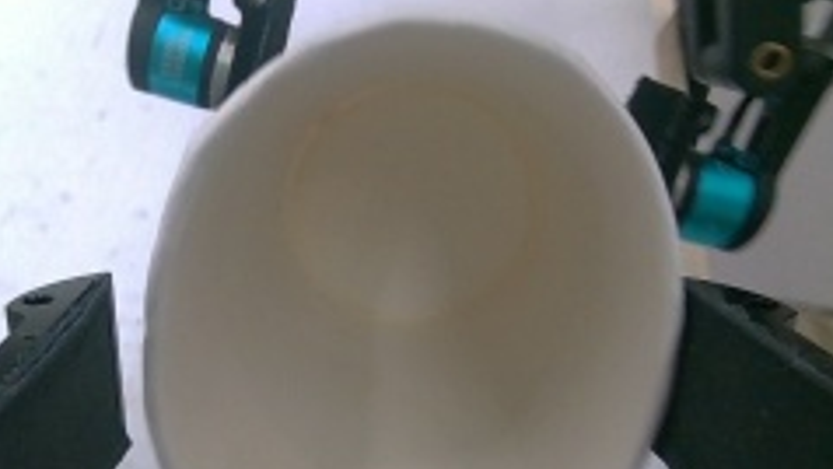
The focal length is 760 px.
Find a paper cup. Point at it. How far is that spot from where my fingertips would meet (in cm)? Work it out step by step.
Where the fingertips would meet: at (383, 364), depth: about 11.4 cm
Paper cup: at (414, 316), depth: about 13.5 cm
Ahead = object depth - fingertip depth = 13.5 - 11.4 = 2.1 cm
Right of the fingertips: about 0.7 cm
Down from the fingertips: about -0.7 cm
Distance = sqrt(ahead^2 + right^2 + down^2) = sqrt(2.1^2 + 0.7^2 + (-0.7)^2) = 2.3 cm
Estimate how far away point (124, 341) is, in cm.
25.9
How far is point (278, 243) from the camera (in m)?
0.12
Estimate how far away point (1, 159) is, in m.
0.30
